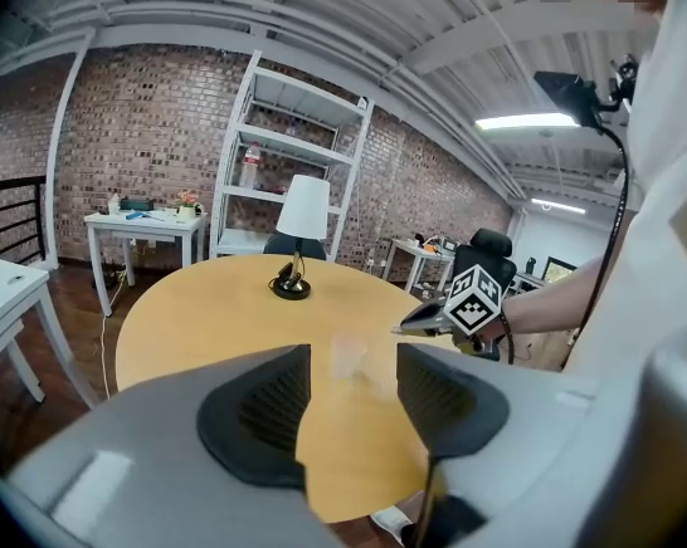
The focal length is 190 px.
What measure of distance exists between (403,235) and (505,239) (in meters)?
1.71

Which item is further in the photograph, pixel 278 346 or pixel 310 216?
pixel 310 216

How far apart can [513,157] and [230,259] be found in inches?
193.16

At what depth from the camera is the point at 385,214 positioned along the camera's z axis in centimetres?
253.2

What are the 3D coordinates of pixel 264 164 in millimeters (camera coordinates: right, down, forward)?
(-806, -1086, 1660)

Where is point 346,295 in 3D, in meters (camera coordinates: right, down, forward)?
(0.012, 0.085, 0.729)

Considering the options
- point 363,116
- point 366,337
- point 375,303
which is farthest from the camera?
point 363,116

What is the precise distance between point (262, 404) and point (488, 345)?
1.299ft

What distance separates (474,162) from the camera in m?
2.88

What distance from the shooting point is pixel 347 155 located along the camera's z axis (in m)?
1.96

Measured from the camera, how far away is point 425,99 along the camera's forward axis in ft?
5.30

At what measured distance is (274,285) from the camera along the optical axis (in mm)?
617

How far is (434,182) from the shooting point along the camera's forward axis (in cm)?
267.8

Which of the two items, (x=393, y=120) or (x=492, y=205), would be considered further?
(x=492, y=205)

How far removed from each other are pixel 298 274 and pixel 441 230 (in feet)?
10.82

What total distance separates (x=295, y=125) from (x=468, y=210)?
3590 millimetres

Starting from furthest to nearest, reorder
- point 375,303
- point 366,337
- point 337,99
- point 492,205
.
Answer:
1. point 492,205
2. point 337,99
3. point 375,303
4. point 366,337

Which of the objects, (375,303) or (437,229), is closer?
(375,303)

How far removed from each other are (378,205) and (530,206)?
4842 millimetres

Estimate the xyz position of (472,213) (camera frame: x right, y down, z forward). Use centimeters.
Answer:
(278.0, -128.9, 344.2)

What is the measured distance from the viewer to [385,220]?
8.450 ft

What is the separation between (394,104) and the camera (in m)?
1.86

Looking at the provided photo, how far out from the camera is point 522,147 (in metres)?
2.11
